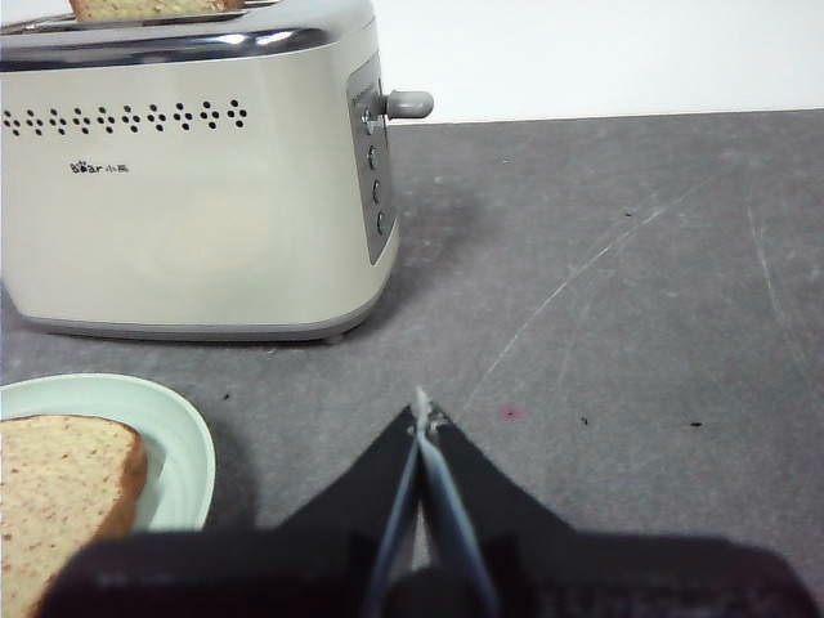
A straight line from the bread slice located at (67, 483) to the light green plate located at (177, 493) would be 45 millimetres long.
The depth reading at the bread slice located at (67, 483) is 254 millimetres.
